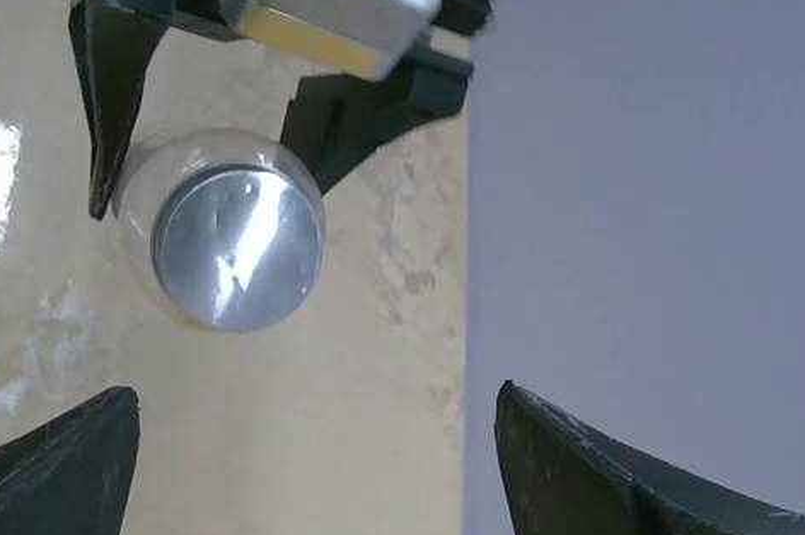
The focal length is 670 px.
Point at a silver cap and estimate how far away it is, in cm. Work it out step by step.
Location: (236, 234)
Opposite edges: (152, 248), (321, 248)
Apparent span = 321 − 152 = 169 px
Actual span ≈ 5.3 cm
Distance = focal length × actual span / apparent span = 670 × 5.3 / 169 = 21.0 cm
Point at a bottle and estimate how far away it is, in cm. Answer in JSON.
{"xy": [217, 207], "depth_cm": 20.2}
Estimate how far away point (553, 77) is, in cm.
73.5
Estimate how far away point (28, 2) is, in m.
0.502
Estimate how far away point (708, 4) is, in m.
0.614
